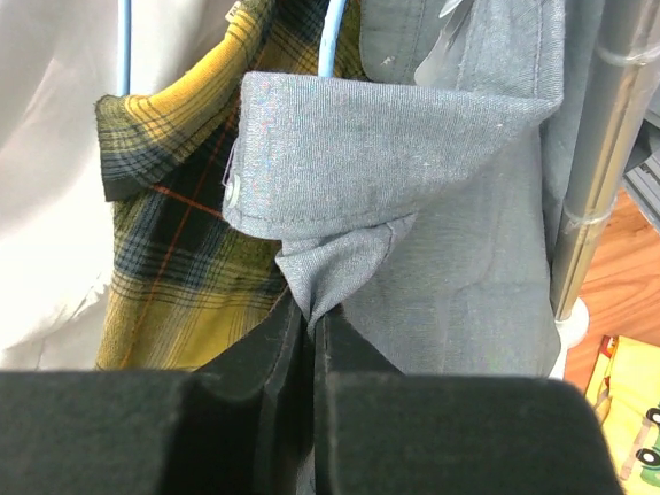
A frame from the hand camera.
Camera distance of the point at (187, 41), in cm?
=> 20.2cm
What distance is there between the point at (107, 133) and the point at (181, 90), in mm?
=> 32mm
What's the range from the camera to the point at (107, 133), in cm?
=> 15.6cm
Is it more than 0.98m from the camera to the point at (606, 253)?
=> no
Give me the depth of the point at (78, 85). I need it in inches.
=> 6.9in
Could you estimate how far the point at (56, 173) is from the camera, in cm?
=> 18.8cm
